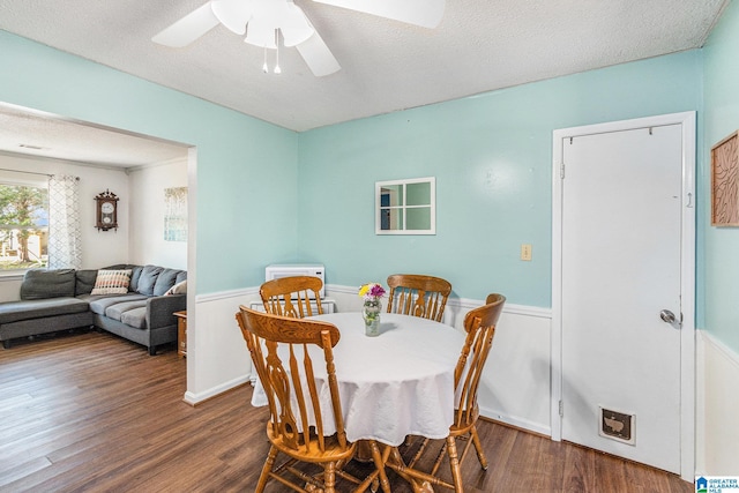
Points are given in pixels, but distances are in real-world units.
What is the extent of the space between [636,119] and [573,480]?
6.84 ft

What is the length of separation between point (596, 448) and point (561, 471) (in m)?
0.39

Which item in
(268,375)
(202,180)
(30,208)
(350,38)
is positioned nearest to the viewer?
(268,375)

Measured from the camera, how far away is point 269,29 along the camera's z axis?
4.71 feet

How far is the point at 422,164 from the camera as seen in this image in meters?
2.79

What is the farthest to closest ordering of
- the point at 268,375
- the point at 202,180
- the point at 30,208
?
the point at 30,208, the point at 202,180, the point at 268,375

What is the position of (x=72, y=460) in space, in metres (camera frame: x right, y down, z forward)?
(-1.74, 1.25, 1.99)

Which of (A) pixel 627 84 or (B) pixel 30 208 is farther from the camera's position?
(B) pixel 30 208

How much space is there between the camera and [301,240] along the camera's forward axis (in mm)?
3568

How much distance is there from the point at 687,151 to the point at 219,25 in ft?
8.57

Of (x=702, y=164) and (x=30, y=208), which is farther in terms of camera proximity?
(x=30, y=208)

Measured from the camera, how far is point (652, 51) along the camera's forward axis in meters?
1.92

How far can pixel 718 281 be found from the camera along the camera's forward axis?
5.41 feet

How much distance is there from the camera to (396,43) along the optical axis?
188 centimetres

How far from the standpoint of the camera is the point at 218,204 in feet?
9.37

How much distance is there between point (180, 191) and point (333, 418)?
477 centimetres

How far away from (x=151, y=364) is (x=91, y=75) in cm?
274

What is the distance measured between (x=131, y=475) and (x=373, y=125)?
296cm

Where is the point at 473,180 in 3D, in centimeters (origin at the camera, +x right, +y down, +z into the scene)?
(79, -49, 255)

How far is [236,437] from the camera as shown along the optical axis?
2250 mm

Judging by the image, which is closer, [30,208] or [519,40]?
[519,40]

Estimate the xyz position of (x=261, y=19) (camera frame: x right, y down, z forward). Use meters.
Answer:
(-0.44, -0.92, 1.37)

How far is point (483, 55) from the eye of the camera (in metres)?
2.01
